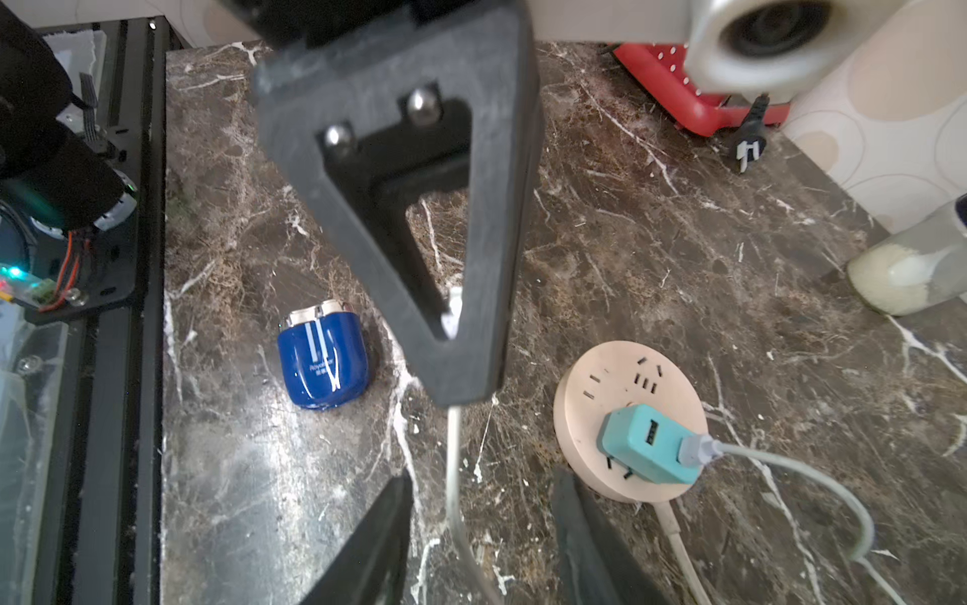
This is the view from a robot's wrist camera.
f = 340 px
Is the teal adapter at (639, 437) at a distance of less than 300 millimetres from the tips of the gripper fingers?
Yes.

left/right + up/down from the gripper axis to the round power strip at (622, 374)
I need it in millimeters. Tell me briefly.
Move 101 millimetres to the right and 67 millimetres down.

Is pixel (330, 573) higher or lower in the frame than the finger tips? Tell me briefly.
In the frame, pixel (330, 573) appears lower than the finger tips.

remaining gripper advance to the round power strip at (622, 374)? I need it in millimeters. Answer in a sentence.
Along where the gripper points, the separation between its tips and the round power strip at (622, 374) is 136 millimetres.

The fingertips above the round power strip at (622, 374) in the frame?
No.

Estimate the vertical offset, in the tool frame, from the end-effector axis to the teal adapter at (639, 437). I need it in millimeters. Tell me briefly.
The gripper should go 55 millimetres down.

